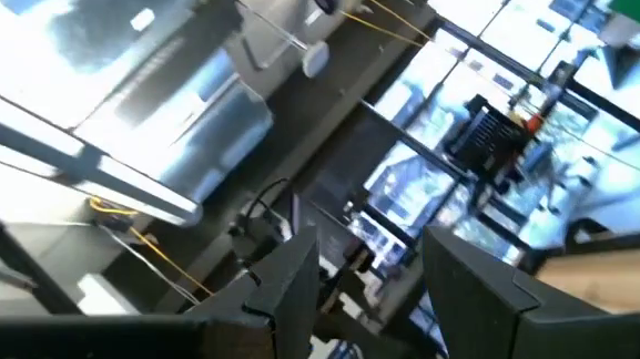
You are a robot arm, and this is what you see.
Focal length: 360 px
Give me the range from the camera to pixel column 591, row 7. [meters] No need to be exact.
3.59
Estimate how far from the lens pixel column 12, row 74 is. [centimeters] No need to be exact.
152
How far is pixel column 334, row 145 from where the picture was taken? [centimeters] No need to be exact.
335
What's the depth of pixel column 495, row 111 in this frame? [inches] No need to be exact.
93
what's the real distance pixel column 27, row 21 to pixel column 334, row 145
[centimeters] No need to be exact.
230
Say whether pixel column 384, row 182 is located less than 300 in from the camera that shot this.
Yes
